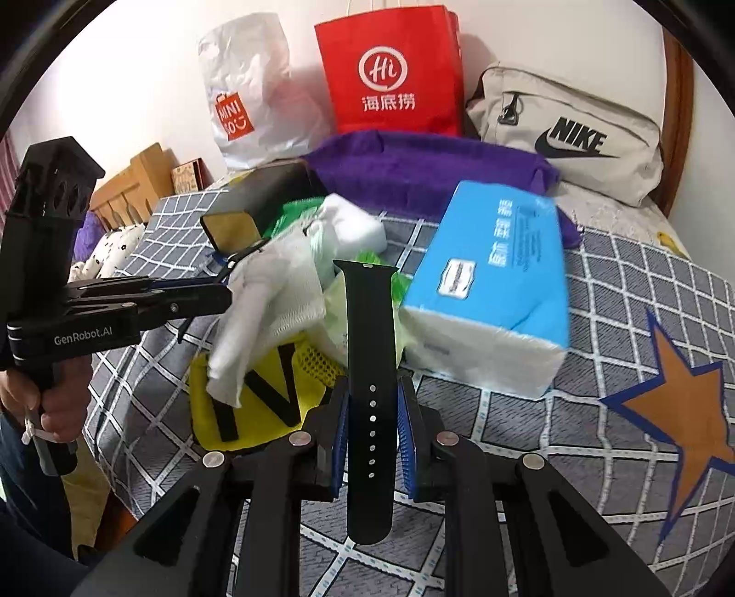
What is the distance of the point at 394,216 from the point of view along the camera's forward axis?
0.940 feet

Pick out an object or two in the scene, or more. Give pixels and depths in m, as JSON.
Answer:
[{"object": "checked bedspread", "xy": [505, 436], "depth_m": 0.133}, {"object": "long black strap", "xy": [371, 367], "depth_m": 0.114}]

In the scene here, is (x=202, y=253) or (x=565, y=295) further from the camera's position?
(x=202, y=253)

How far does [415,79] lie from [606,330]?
43.7 centimetres

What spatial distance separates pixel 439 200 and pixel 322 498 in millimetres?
260

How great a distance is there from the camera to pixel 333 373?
15.7 centimetres

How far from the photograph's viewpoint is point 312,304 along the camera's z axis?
14.7cm

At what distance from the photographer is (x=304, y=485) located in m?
0.064

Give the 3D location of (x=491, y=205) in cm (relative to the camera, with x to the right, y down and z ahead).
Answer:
(8.5, -7.8, 18.1)

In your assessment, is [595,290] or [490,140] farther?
[490,140]

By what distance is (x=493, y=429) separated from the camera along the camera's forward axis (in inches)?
5.38

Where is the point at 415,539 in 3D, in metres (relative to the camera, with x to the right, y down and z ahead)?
(0.020, 0.110, 0.104)

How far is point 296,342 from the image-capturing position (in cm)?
15.9

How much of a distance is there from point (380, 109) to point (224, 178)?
36.3 cm

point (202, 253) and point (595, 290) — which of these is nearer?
point (595, 290)

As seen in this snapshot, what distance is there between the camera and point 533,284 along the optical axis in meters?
0.128

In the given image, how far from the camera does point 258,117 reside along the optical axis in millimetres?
385

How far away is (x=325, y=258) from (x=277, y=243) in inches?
1.41
